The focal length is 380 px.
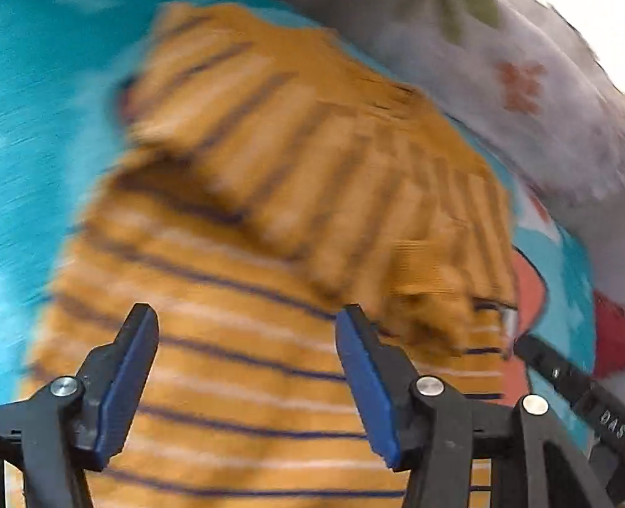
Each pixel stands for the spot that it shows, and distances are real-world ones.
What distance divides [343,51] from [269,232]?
0.247 metres

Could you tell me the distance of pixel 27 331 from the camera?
152mm

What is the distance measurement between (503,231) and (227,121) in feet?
1.002

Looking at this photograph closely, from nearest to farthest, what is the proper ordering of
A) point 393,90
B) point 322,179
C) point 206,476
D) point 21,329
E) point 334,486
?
point 21,329 < point 206,476 < point 334,486 < point 322,179 < point 393,90

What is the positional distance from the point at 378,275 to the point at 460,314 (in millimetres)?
86

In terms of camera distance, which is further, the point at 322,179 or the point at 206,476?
the point at 322,179

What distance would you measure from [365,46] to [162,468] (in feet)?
1.526

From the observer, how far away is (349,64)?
0.344 m

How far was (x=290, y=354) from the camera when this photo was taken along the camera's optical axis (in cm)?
22.8

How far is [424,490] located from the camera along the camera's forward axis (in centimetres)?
5.4

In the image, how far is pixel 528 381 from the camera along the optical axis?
0.384 m

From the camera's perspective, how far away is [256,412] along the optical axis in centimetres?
20.3

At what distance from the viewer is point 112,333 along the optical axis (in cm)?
17.7

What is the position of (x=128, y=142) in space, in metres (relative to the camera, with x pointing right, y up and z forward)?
(-0.116, 0.070, 0.213)

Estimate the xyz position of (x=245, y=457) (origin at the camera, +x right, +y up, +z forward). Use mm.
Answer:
(-33, -116, 190)

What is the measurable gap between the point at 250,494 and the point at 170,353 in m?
0.094

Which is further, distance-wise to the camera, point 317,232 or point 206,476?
point 317,232

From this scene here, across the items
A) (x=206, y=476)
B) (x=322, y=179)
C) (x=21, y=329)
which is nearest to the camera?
(x=21, y=329)

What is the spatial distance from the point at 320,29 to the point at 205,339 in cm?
31.1

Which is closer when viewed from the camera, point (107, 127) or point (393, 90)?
point (107, 127)

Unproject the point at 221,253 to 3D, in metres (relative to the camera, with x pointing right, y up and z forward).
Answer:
(-0.054, 0.000, 0.220)

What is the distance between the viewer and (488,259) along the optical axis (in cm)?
34.1

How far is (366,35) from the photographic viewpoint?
399mm
